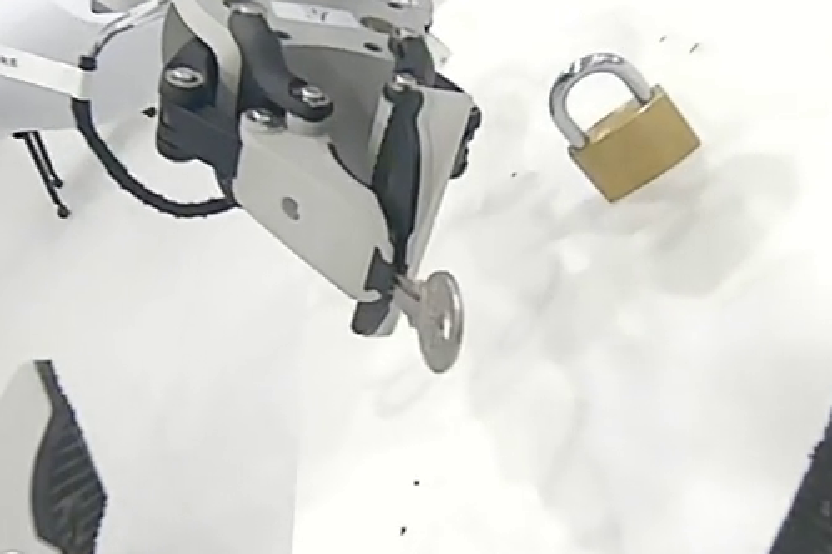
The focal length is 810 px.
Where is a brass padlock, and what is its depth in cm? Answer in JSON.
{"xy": [646, 137], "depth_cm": 32.3}
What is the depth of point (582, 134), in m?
0.328
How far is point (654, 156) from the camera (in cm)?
32.7
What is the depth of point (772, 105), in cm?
31.0
